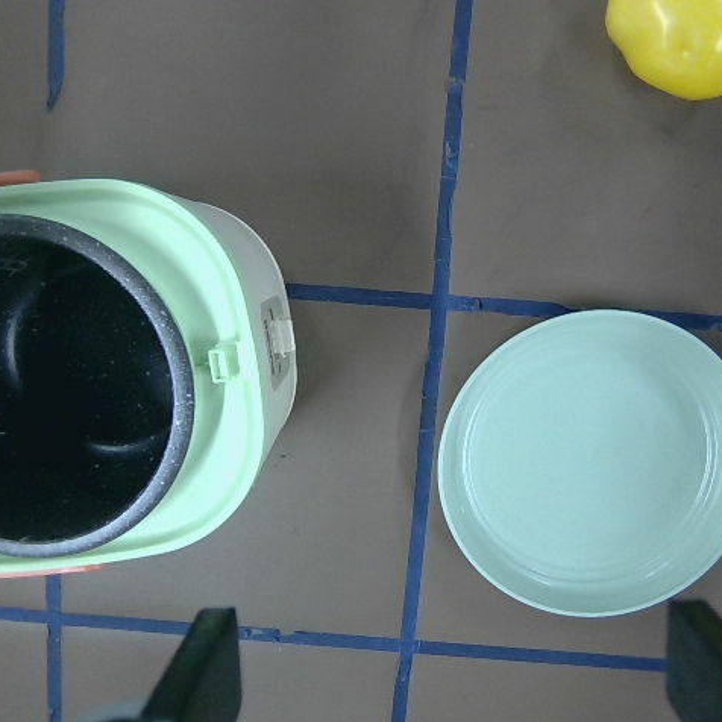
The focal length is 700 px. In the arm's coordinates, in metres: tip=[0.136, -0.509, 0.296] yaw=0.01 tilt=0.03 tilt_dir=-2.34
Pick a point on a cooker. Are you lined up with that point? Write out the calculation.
Cooker: pixel (234, 325)
Spot straight below the gripper: (425, 400)
Error right in the image ≈ -0.082 m
Error up in the image ≈ 0.061 m
Image right, in the arm's axes = (cos(yaw), sin(yaw)) = (cos(0.01), sin(0.01)) = (1.000, 0.010)
Image up, in the arm's axes = (-sin(yaw), cos(yaw)) = (-0.010, 1.000)
Move = error right × image right + error up × image up = -0.082 × (1.000, 0.010) + 0.061 × (-0.010, 1.000) = (-0.083, 0.060) m
Target = tip + move = (0.136, -0.509) + (-0.083, 0.060) = (0.053, -0.449) m
Length of the move = √((-0.083)² + 0.060²) = 0.102 m
Lined up (within 0.02 m)? 0.102 ≥ 0.02, so no
